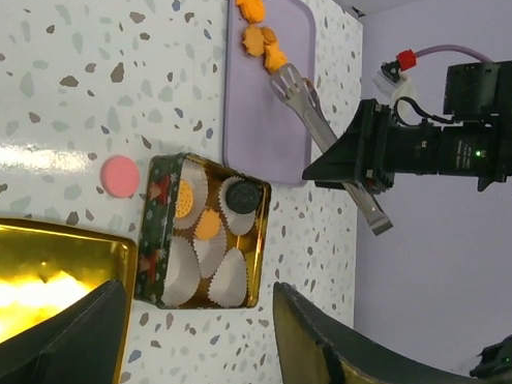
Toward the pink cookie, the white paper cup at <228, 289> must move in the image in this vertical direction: up.
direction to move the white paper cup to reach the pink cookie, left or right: left
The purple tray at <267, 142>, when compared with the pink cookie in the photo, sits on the right.
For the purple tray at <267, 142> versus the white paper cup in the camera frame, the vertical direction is up.
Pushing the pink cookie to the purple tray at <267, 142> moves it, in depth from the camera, farther
